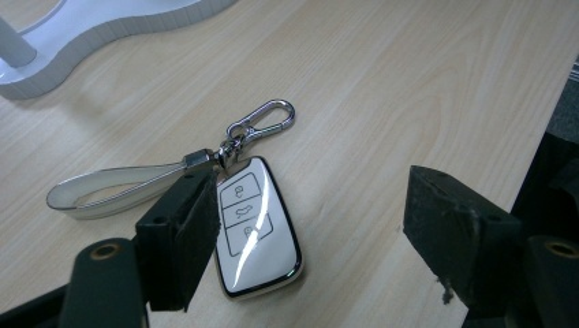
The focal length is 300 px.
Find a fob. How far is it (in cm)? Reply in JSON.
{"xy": [258, 253], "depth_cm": 13.5}
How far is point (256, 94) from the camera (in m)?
0.20
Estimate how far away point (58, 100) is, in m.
0.21
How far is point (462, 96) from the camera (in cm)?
18.8
